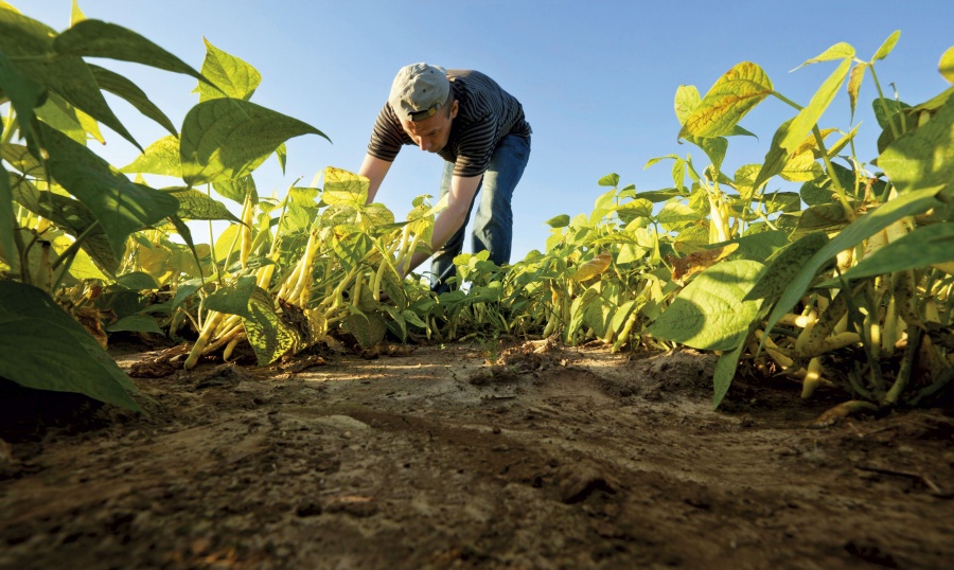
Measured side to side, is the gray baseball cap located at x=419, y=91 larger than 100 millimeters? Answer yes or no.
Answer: Yes.
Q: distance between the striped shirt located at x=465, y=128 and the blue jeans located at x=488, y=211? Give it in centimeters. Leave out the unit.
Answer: 35.8
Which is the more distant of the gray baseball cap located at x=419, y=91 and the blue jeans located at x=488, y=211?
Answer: blue jeans
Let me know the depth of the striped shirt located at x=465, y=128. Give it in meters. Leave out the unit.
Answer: 1.951
